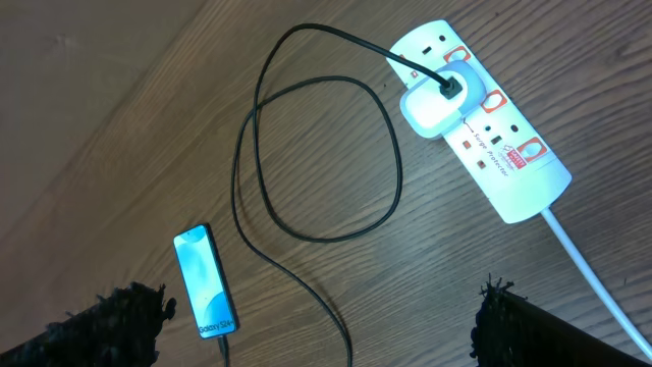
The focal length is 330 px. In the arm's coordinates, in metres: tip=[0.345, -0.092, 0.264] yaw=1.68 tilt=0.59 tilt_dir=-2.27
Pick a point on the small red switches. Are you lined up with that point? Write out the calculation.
Small red switches: pixel (527, 155)
Going straight down, the gripper lands at: (435, 212)
Error right in the picture ≈ 0.079 m
Error up in the picture ≈ 0.056 m
Picture right, in the arm's axes = (cos(yaw), sin(yaw)) = (cos(1.68), sin(1.68)) = (-0.109, 0.994)
Picture up, in the arm's axes = (-sin(yaw), cos(yaw)) = (-0.994, -0.109)
Move = error right × picture right + error up × picture up = 0.079 × (-0.109, 0.994) + 0.056 × (-0.994, -0.109) = (-0.064, 0.072) m
Goal = tip + move = (0.345, -0.092) + (-0.064, 0.072) = (0.281, -0.020) m
Length of the move = √((-0.064)² + 0.072²) = 0.096 m
Lined up (within 0.02 m)? 0.096 ≥ 0.02, so no
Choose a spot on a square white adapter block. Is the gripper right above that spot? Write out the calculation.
Square white adapter block: pixel (438, 108)
Going straight down, the gripper lands at: (435, 212)
Error right in the picture ≈ 0.007 m
Error up in the picture ≈ 0.096 m
Picture right, in the arm's axes = (cos(yaw), sin(yaw)) = (cos(1.68), sin(1.68)) = (-0.109, 0.994)
Picture up, in the arm's axes = (-sin(yaw), cos(yaw)) = (-0.994, -0.109)
Move = error right × picture right + error up × picture up = 0.007 × (-0.109, 0.994) + 0.096 × (-0.994, -0.109) = (-0.096, -0.004) m
Goal = tip + move = (0.345, -0.092) + (-0.096, -0.004) = (0.249, -0.096) m
Length of the move = √((-0.096)² + (-0.004)²) = 0.096 m
Lined up (within 0.02 m)? 0.096 ≥ 0.02, so no
